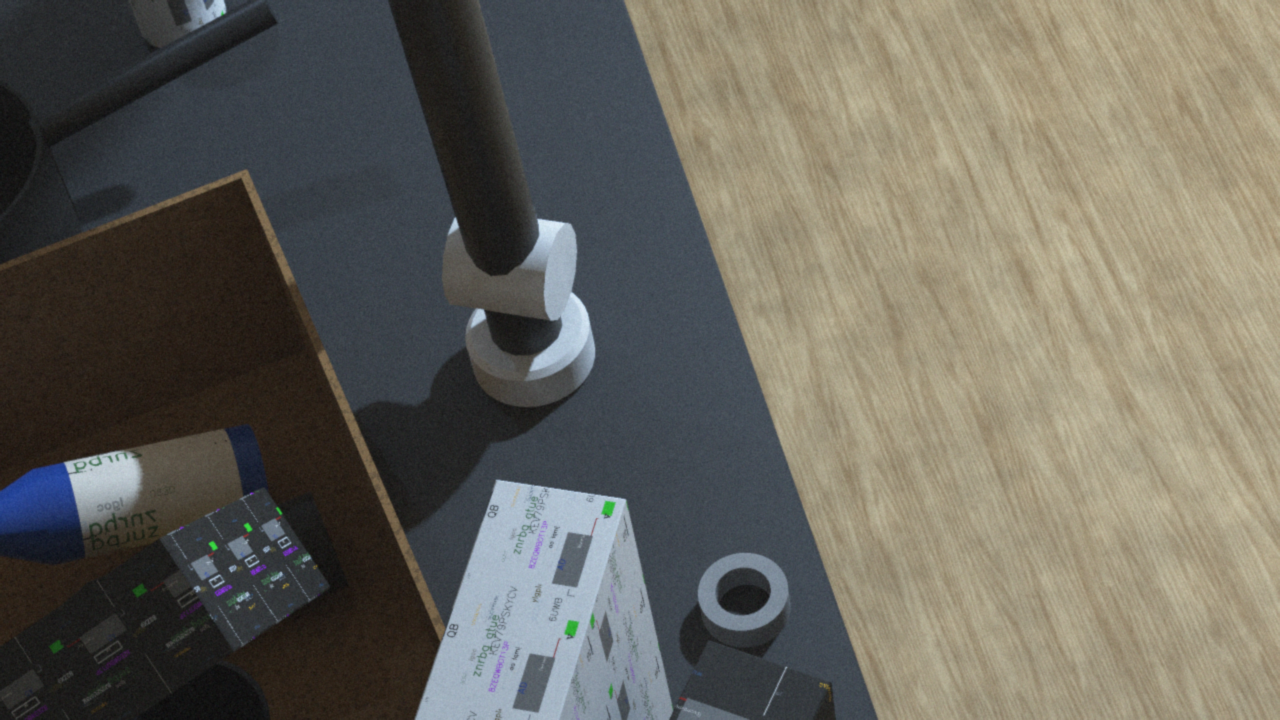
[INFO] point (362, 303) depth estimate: 5 feet
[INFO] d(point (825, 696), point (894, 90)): 5 feet
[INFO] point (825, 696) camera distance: 4 feet
